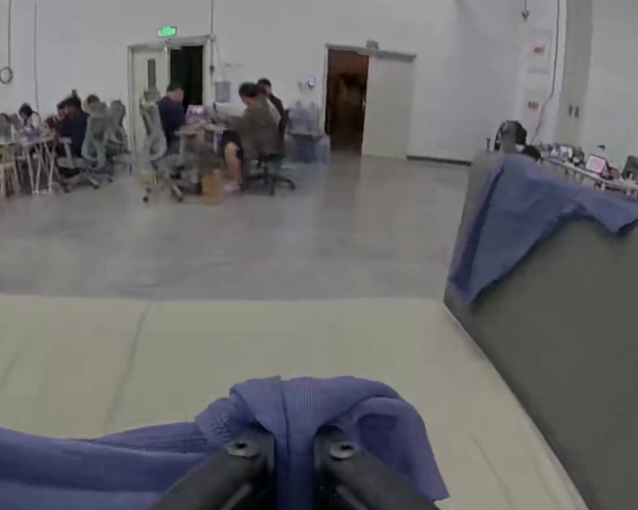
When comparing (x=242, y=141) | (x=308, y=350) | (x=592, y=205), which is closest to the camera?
(x=592, y=205)

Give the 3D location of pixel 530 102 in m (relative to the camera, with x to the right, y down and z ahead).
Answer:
(4.323, -3.100, 6.384)

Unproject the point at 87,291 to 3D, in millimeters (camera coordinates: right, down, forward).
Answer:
(-1410, 214, 1961)

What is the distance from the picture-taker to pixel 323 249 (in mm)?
2822

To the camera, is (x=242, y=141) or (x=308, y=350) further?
(x=242, y=141)

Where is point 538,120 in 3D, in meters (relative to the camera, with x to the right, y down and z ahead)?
(4.380, -2.680, 6.253)

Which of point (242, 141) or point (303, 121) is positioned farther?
point (303, 121)

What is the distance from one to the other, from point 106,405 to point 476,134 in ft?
26.187

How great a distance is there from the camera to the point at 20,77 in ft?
16.279

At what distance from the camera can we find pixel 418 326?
1.048 metres

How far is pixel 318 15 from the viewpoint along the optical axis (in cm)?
569.3

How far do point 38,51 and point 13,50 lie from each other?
61.5cm

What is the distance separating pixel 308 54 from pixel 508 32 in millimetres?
4284

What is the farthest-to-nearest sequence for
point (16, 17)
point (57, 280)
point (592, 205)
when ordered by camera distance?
1. point (16, 17)
2. point (57, 280)
3. point (592, 205)

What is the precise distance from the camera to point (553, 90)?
18.867ft

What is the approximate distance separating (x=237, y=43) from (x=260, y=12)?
705mm

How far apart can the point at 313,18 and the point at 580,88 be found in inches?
204.56

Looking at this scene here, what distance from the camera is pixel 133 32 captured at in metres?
5.219

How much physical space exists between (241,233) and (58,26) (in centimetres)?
601.6

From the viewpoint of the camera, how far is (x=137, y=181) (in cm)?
437.4

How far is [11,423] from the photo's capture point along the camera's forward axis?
538 mm

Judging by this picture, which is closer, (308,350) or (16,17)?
(308,350)

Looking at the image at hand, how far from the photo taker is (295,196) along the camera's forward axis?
4.133 metres
